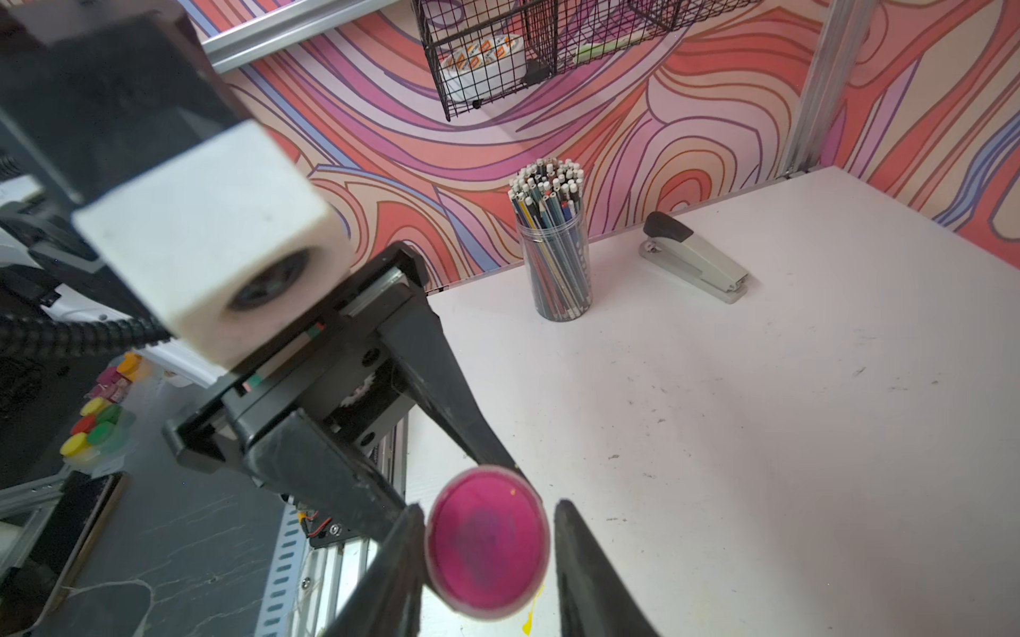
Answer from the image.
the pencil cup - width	0.075 meters.
